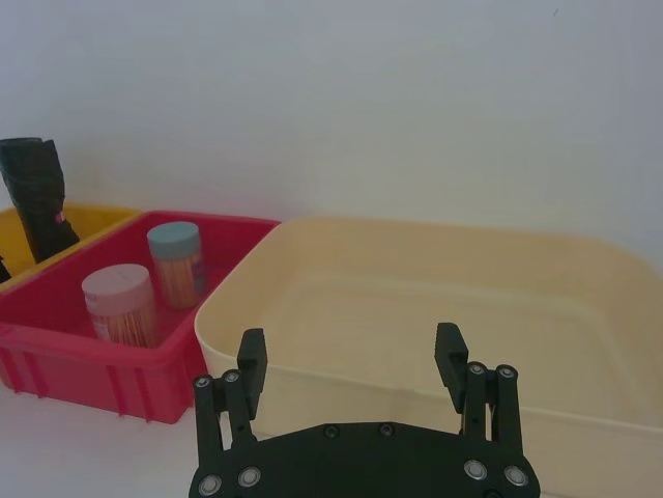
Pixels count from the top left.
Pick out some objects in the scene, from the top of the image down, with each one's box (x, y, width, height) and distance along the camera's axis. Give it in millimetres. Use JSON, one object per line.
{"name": "black umbrella", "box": [0, 138, 79, 124], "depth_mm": 412}
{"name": "yellow plastic bin", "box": [0, 202, 140, 91], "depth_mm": 513}
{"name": "red plastic bin", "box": [0, 212, 278, 211], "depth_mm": 275}
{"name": "beige plastic bin", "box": [196, 218, 467, 280], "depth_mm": 430}
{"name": "toothpick container", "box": [147, 222, 59, 86], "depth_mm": 394}
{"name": "toothpick container", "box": [82, 264, 75, 84], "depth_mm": 310}

